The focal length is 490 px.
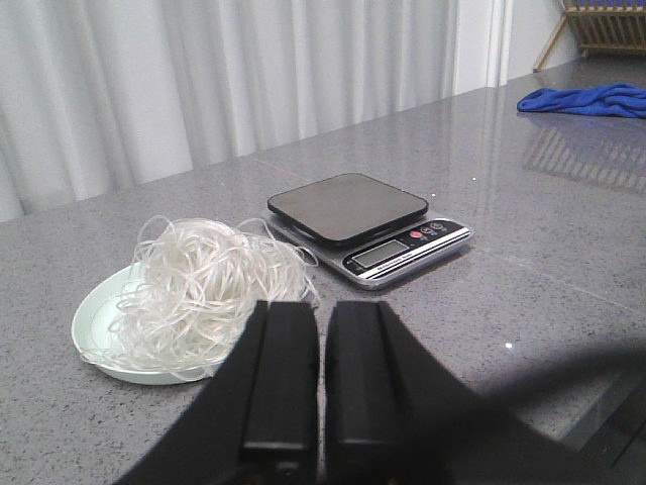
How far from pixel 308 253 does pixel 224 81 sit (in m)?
0.429

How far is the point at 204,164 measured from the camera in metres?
0.849

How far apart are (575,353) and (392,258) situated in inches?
6.47

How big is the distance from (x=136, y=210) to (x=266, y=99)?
328 mm

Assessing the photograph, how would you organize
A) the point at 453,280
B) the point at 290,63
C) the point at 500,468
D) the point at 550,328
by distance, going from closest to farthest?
the point at 500,468, the point at 550,328, the point at 453,280, the point at 290,63

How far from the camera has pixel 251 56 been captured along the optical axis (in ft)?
2.756

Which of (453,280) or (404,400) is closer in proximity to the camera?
(404,400)

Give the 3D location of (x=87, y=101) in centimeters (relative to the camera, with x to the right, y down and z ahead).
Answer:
(-33.4, -16.7, 70.4)

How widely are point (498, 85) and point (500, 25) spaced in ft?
0.437

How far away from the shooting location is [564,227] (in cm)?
52.8

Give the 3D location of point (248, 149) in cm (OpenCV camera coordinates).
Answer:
(-13.2, -12.4, 86.7)

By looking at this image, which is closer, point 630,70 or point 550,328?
point 550,328

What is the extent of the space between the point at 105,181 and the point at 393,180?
428 millimetres

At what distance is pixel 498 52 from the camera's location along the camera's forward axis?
3.761ft

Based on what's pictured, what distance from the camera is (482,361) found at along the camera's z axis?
1.170ft

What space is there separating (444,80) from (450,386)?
1115mm

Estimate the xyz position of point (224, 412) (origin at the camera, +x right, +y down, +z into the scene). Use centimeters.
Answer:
(-1.5, 2.8, 7.3)

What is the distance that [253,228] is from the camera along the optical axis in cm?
58.5

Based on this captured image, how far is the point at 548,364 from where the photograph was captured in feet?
1.162

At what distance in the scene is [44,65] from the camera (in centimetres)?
64.7

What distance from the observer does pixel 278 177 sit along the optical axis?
742 mm

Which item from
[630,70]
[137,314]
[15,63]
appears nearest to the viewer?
[137,314]
